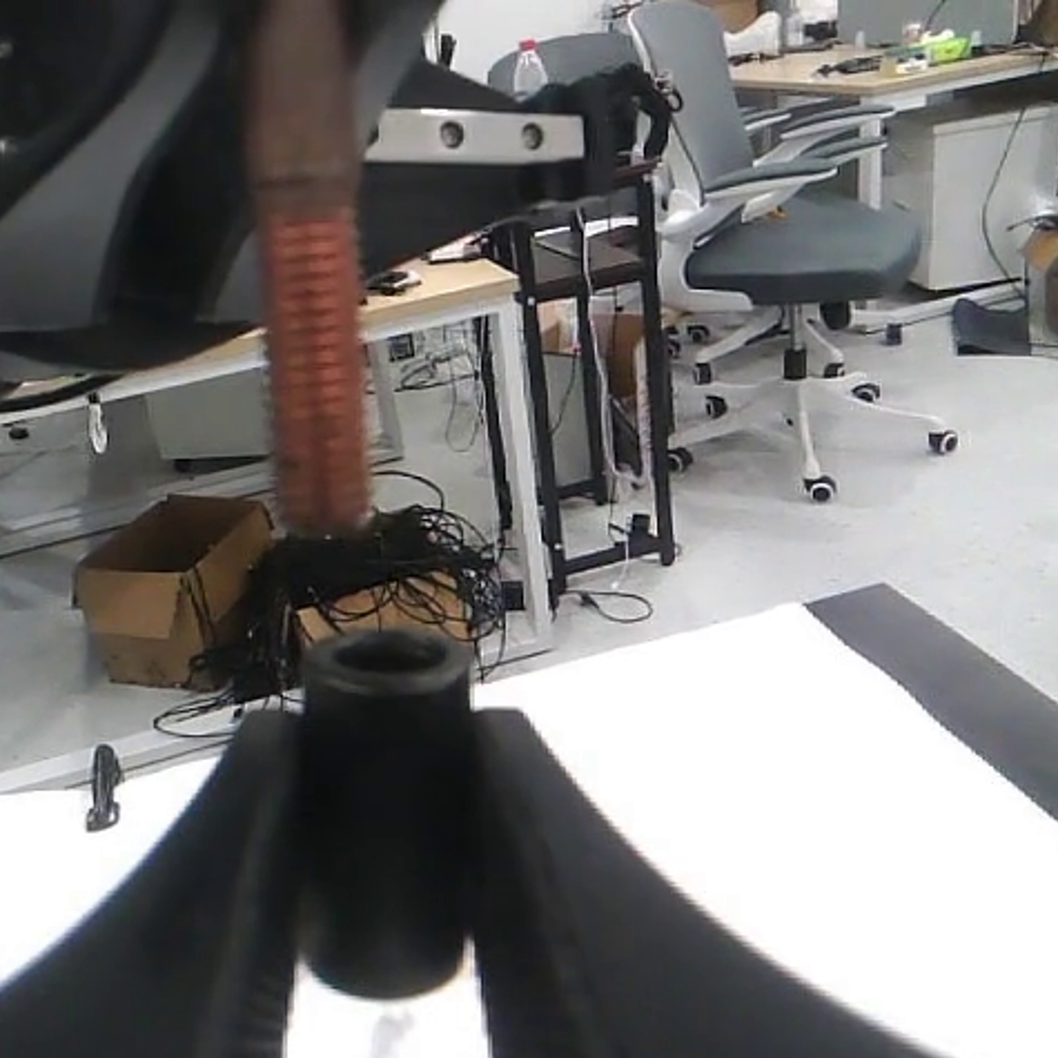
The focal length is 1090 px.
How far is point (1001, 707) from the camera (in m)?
0.686
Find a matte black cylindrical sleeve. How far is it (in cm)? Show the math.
Position in the image: (386, 802)
Edges: (388, 627), (388, 1001)
Apparent span = 1001 − 627 = 374 px
Actual span ≈ 3.6 cm
Distance from the camera = focal length × actual span / apparent span = 1090 × 3.6 / 374 = 10.5 cm
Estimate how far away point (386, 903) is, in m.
0.105
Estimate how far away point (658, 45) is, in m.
2.393
